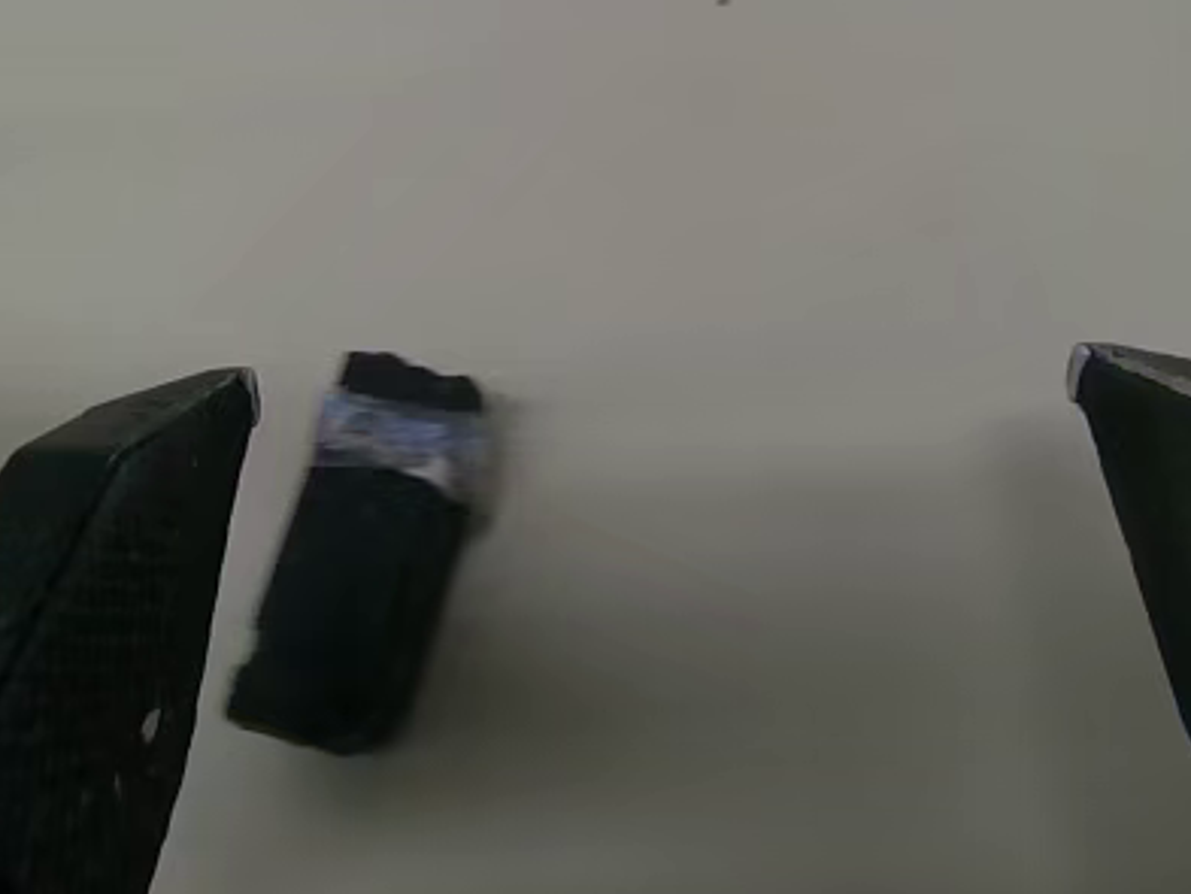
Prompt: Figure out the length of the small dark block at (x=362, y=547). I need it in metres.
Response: It's about 0.04 m long.

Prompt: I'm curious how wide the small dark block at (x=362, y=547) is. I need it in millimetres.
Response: About 16 mm across.

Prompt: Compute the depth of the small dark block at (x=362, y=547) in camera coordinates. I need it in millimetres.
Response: Maybe 108 mm.

